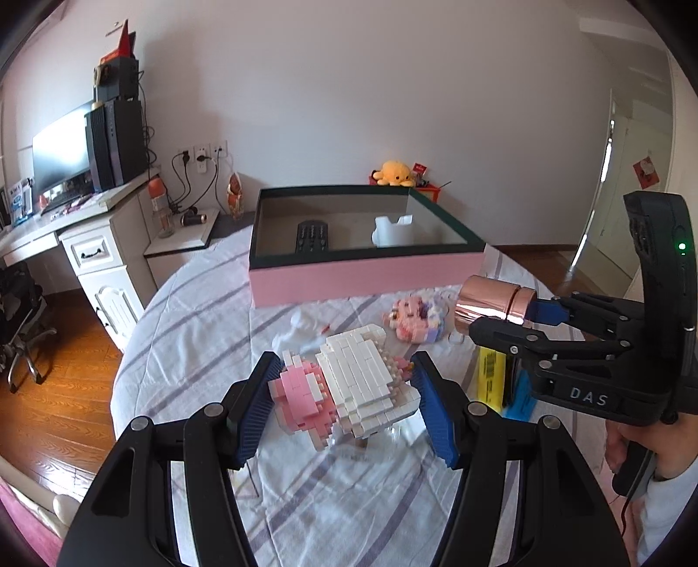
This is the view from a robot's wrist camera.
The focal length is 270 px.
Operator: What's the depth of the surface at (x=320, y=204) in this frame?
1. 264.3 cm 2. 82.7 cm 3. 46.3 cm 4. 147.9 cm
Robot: 3
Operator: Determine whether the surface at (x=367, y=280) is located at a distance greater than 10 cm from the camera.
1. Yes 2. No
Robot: 1
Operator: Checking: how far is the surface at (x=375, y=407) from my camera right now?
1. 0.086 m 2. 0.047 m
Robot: 1
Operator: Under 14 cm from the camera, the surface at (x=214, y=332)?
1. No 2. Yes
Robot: 1
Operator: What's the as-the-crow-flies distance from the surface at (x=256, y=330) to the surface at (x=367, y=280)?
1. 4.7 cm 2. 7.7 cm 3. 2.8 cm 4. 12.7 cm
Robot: 4
